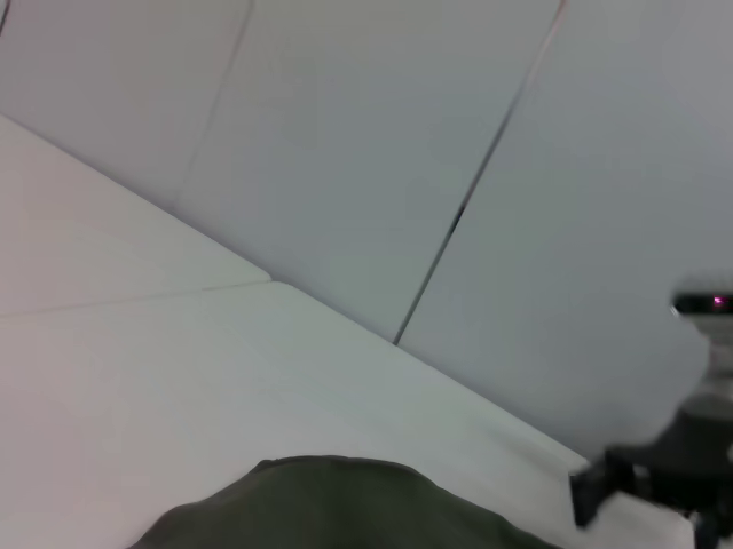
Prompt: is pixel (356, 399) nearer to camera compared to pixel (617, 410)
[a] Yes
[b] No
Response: [a]

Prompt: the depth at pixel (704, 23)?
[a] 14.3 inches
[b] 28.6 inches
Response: [b]

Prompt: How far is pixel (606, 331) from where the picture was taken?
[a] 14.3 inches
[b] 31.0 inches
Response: [b]

